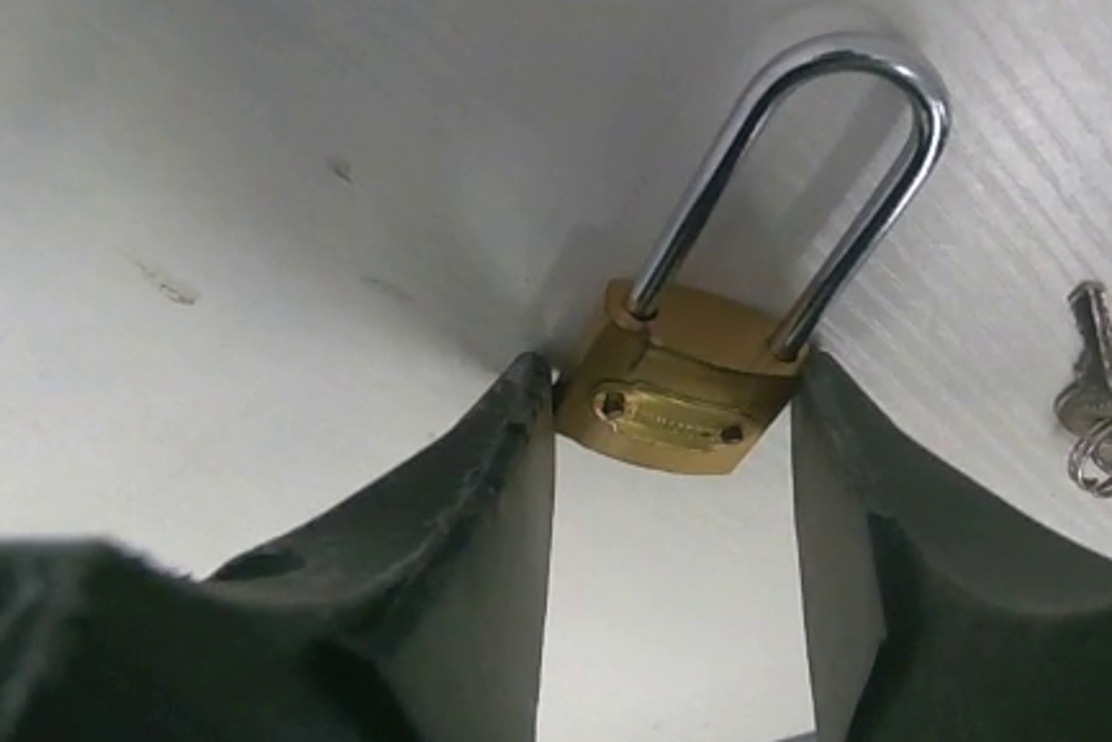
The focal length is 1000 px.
Please check if the brass padlock located at (681, 376)'s width goes beyond 0.04 metres. -> nope
Could you estimate how far the key located at (1105, 391) is from the camera? -> approximately 0.149 metres
Can you estimate how far the key located at (1105, 391) is from the brass padlock located at (681, 376)? -> approximately 0.064 metres
